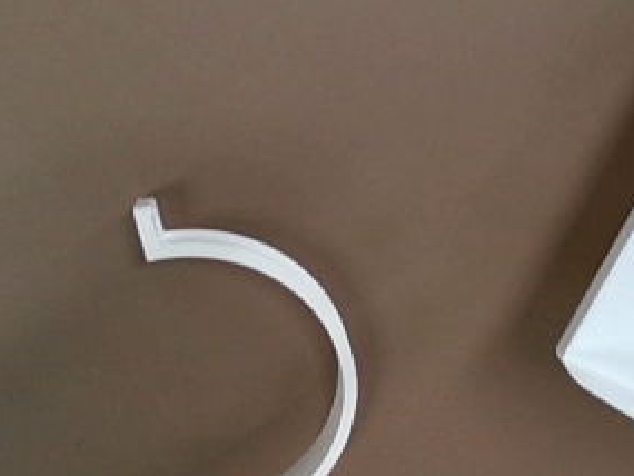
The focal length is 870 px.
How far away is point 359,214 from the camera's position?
431 millimetres

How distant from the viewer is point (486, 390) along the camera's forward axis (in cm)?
46.1

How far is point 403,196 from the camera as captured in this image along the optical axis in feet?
1.413

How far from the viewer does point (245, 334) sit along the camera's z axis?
1.448ft

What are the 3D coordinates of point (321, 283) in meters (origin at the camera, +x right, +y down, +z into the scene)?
(0.003, 0.023, 0.439)

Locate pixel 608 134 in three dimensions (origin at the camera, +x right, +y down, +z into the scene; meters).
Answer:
(0.151, -0.054, 0.431)

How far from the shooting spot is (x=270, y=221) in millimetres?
429

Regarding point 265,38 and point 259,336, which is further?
point 259,336

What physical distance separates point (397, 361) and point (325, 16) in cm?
17.9

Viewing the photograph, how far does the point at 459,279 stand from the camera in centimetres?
44.4

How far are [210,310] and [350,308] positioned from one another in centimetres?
7.0

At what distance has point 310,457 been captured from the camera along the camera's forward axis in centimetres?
45.4

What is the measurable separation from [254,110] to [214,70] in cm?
2.6

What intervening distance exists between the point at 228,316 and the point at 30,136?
4.89 inches

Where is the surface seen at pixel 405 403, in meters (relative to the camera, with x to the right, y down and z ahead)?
(0.048, 0.088, 0.458)

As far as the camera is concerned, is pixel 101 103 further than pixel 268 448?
No

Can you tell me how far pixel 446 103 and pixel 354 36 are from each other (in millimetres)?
55

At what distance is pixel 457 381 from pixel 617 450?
10.8cm

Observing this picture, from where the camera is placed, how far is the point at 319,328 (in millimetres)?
444

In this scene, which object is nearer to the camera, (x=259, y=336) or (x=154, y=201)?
(x=154, y=201)

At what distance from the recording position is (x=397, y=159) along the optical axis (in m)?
0.426
